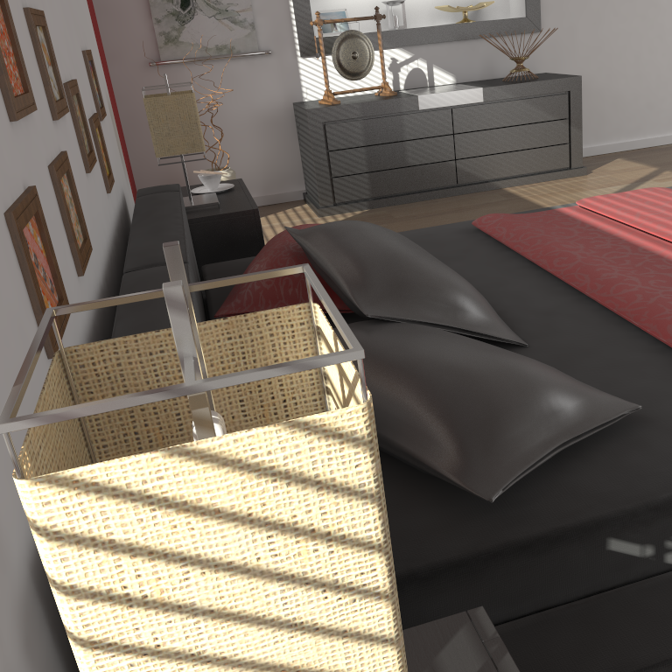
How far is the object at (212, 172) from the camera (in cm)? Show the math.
Endpoints: (199, 172), (226, 171)
True size ≈ 11.4 cm
Apparent size = √((226 − 199)² + (172 − 171)²) = 27 px
Focal length ≈ 780 px
Distance from the camera = focal length × true size / apparent size = 780 × 11.4 / 27 = 329.3 cm
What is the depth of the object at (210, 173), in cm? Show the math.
Endpoints: (192, 171), (223, 173)
True size ≈ 12.8 cm
Apparent size = √((223 − 192)² + (173 − 171)²) = 31 px
Distance from the camera = focal length × true size / apparent size = 780 × 12.8 / 31 = 322.1 cm
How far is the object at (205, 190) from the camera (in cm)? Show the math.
Endpoints: (191, 191), (234, 185)
True size ≈ 18.3 cm
Apparent size = √((234 − 191)² + (191 − 185)²) = 43 px
Distance from the camera = focal length × true size / apparent size = 780 × 18.3 / 43 = 332.0 cm
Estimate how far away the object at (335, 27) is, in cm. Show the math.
Endpoints: (321, 28), (349, 24)
True size ≈ 17.3 cm
Apparent size = √((349 − 321)² + (28 − 24)²) = 28 px
Distance from the camera = focal length × true size / apparent size = 780 × 17.3 / 28 = 481.9 cm
